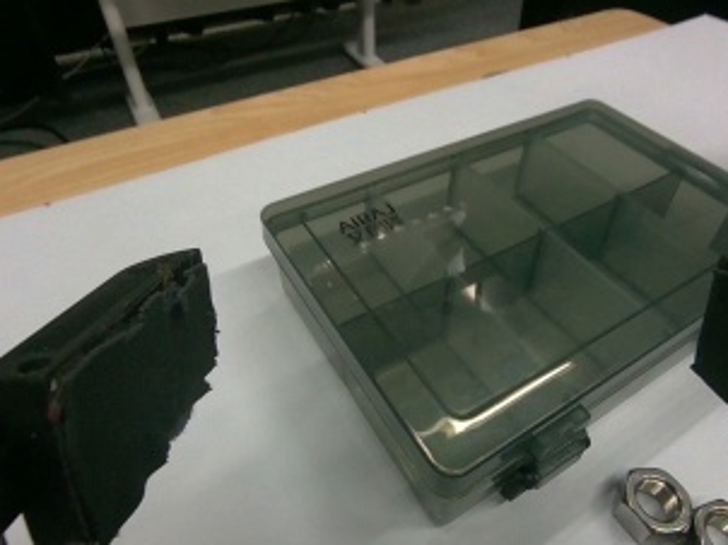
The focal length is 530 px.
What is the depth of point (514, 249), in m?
0.213
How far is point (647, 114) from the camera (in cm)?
37.3
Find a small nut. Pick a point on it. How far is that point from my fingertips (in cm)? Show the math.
Where the fingertips would meet: pixel (449, 290), depth ≈ 11.4 cm
Small nut: pixel (652, 502), depth ≈ 17.6 cm
Forward = object depth − fingertip depth = 17.6 − 11.4 = 6.2 cm
Right of the fingertips ≈ 7.4 cm
Down from the fingertips ≈ 7.6 cm
Distance = √(forward² + right² + down²) = √(6.2² + 7.4² + 7.6²) = 12.3 cm
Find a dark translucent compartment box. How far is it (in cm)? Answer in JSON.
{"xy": [495, 266], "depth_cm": 20.6}
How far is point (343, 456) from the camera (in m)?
0.188
